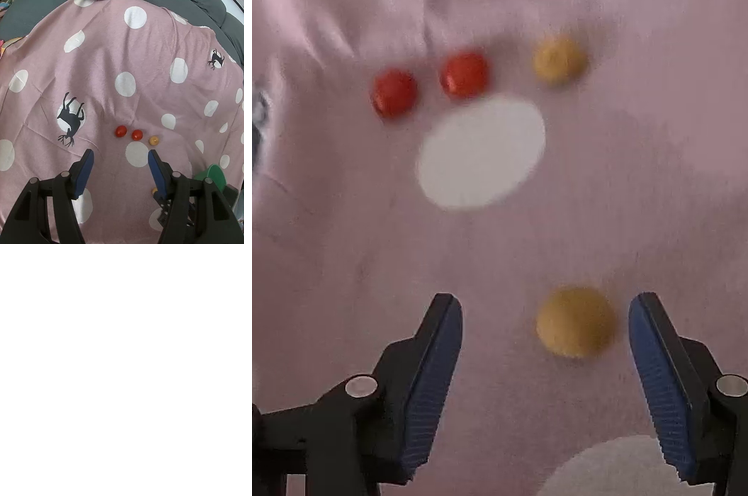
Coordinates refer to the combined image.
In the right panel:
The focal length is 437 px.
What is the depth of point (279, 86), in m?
0.236
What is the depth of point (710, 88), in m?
0.189
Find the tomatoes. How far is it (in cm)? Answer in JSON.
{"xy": [394, 92], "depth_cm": 23.4}
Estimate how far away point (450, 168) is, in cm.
21.5
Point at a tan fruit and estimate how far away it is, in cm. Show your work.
Pixel: (559, 60)
Opposite edges: (533, 69), (587, 52)
Size in the image = sqrt((587 - 533)^2 + (69 - 52)^2) = 57 px
Actual size: about 2.9 cm
Depth = focal length * actual size / size in the image = 437 * 2.9 / 57 = 22.2 cm
